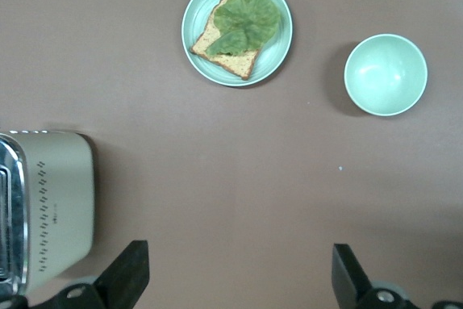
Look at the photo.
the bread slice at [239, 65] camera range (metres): 0.556
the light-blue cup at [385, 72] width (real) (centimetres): 13.4
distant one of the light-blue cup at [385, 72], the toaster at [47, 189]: light-blue cup
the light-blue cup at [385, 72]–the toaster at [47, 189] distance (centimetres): 59.0
